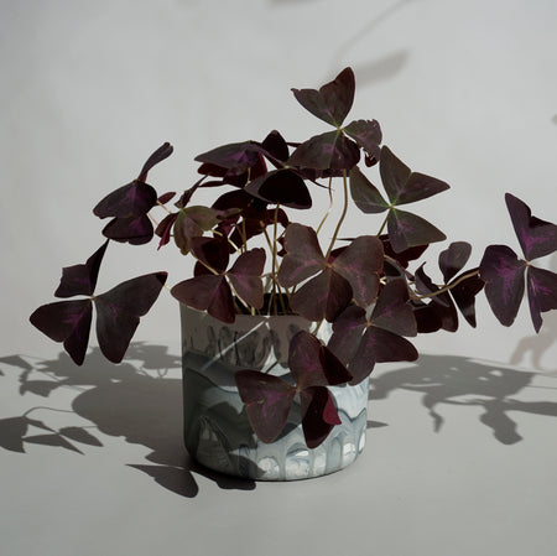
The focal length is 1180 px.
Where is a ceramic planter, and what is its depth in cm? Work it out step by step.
Position in the image: (225, 404)
Opposite edges: (181, 317), (334, 471)
Span in the image = √((334 − 181)² + (471 − 317)²) = 217 px
Physical span ≈ 17.3 cm
Distance from the camera = focal length × physical span / span in the image = 1180 × 17.3 / 217 = 94.1 cm
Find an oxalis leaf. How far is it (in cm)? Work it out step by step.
Position in the image: (107, 306)
Opposite edges: (40, 330), (164, 284)
Span in the image = √((164 − 40)² + (330 − 284)²) = 132 px
Physical span ≈ 10.1 cm
Distance from the camera = focal length × physical span / span in the image = 1180 × 10.1 / 132 = 90.3 cm
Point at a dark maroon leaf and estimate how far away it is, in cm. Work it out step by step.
Position in the image: (124, 312)
Opposite edges: (100, 349), (154, 273)
Span in the image = √((154 − 100)² + (349 − 273)²) = 93 px
Physical span ≈ 7.1 cm
Distance from the camera = focal length × physical span / span in the image = 1180 × 7.1 / 93 = 90.1 cm
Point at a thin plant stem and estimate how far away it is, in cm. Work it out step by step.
Position in the image: (342, 216)
Opposite edges: (327, 260), (345, 171)
Span in the image = √((345 − 327)² + (260 − 171)²) = 91 px
Physical span ≈ 6.9 cm
Distance from the camera = focal length × physical span / span in the image = 1180 × 6.9 / 91 = 89.5 cm
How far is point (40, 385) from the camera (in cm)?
123.3
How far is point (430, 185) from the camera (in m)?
0.906
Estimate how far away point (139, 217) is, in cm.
92.0
